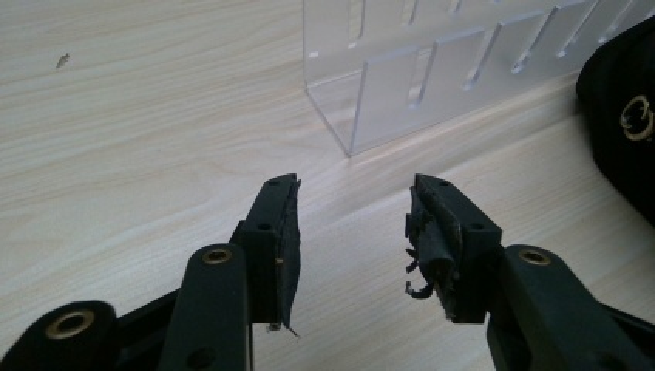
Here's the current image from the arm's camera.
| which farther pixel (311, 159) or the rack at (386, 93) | Pixel (311, 159) |
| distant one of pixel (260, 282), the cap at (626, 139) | The cap at (626, 139) |
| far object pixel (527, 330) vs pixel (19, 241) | Pixel (19, 241) |
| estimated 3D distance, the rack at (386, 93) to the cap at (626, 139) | 140 mm |
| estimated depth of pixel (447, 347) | 146 mm |
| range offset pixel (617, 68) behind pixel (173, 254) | 31 mm |
